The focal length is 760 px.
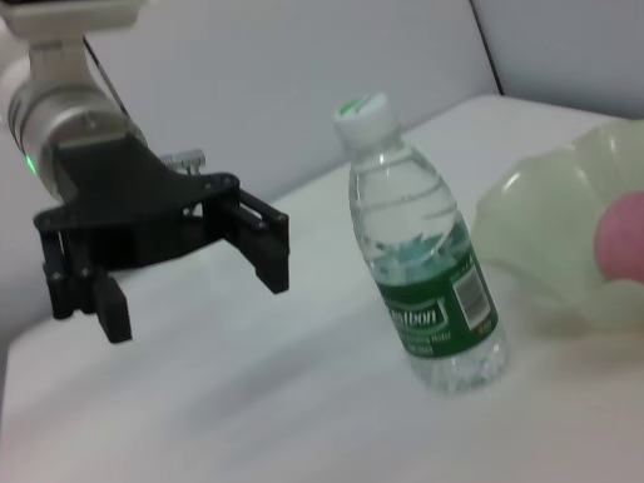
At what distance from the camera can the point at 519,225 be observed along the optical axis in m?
0.51

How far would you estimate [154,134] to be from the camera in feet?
2.57

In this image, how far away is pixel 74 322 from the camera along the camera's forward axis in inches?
29.92

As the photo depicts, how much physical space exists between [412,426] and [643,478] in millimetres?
125

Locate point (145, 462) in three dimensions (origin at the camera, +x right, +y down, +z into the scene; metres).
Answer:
(-0.114, 0.143, 0.498)

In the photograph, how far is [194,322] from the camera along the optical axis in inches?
25.66

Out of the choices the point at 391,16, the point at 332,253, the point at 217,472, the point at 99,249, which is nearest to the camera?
the point at 99,249

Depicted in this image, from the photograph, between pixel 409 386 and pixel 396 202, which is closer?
pixel 396 202

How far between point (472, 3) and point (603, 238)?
19.33 inches

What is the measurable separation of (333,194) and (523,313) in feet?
1.13

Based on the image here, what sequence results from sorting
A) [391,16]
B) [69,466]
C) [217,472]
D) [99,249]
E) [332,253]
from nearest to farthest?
[99,249], [217,472], [69,466], [332,253], [391,16]

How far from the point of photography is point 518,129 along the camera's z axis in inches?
29.55

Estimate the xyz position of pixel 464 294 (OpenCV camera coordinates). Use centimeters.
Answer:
(7.6, 2.8, 40.5)

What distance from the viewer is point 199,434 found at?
50.2cm

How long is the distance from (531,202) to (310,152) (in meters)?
0.37

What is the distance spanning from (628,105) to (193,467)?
49.4 centimetres

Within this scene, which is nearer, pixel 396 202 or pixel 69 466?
pixel 396 202

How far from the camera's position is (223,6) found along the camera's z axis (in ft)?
2.52

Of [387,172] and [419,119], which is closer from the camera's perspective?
[387,172]

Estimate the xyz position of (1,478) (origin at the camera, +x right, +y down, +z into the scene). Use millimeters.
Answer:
(-229, 170, 553)

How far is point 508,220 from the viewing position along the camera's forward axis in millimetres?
509

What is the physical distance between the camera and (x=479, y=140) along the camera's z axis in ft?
2.50

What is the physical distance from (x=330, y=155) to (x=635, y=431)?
0.54 meters
